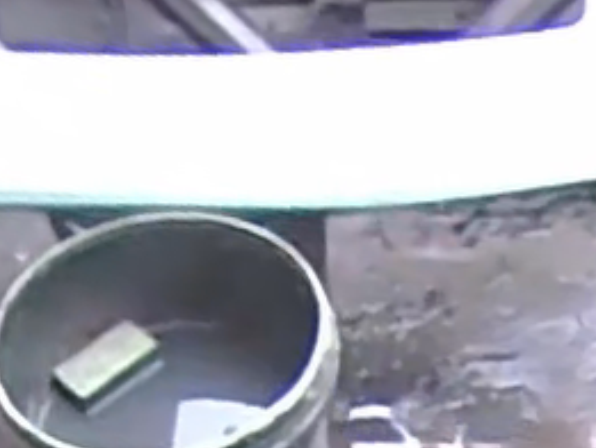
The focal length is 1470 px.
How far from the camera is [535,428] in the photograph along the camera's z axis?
5.254 ft

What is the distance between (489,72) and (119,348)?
458mm

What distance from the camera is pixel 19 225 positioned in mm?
1767

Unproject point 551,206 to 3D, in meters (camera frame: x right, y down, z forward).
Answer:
(0.301, -0.020, 1.748)

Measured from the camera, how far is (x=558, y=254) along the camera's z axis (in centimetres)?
172.6

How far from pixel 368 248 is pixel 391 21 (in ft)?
0.920

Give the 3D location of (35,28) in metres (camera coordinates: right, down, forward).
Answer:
(-0.329, -0.244, 1.861)

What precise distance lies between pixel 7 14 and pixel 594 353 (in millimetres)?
832

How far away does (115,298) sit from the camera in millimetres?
1438

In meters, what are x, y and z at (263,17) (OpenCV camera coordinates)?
(-0.041, -0.245, 1.763)

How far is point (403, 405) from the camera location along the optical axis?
1.617 metres

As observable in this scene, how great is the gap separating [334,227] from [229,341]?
300mm

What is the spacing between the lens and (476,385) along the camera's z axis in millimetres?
1640

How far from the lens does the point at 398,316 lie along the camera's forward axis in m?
1.708

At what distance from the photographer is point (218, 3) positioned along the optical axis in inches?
70.71

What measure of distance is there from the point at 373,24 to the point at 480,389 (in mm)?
471

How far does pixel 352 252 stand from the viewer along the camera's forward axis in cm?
174.9
